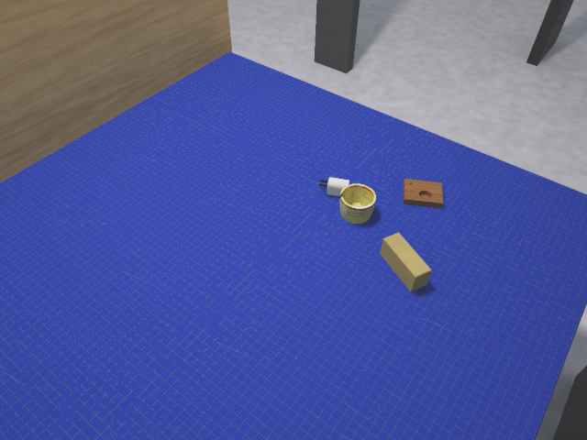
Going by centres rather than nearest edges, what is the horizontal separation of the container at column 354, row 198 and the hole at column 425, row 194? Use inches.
6

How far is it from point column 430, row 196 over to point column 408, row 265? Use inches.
9

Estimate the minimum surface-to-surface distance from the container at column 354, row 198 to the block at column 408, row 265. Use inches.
3

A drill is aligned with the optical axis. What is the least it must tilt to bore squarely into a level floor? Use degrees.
43

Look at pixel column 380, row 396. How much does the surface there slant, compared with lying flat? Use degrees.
0

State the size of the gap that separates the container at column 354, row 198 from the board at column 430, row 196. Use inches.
3

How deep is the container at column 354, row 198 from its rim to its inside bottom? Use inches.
2

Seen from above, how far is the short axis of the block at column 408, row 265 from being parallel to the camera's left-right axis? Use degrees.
27

